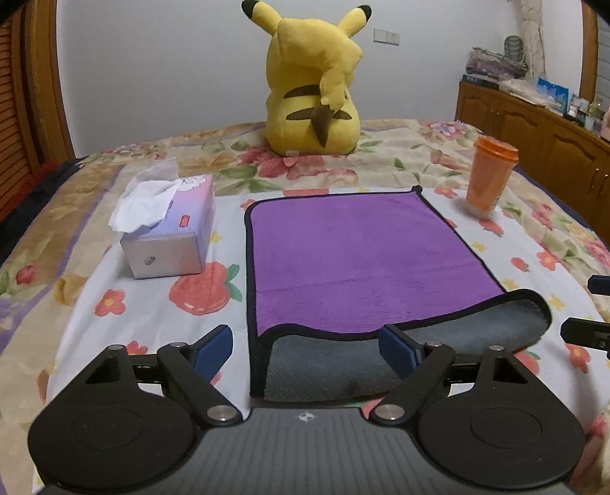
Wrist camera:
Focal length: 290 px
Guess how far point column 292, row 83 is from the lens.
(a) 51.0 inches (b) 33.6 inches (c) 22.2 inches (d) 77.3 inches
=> (c) 22.2 inches
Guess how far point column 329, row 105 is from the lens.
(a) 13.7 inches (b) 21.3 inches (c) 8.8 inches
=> (b) 21.3 inches
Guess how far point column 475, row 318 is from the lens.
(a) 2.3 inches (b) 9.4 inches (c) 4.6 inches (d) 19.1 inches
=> (b) 9.4 inches
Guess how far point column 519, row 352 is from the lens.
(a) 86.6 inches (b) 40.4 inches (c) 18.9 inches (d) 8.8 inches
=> (d) 8.8 inches
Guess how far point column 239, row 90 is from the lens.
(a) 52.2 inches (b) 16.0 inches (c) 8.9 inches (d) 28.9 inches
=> (a) 52.2 inches
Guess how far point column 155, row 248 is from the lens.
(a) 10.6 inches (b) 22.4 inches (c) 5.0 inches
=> (a) 10.6 inches
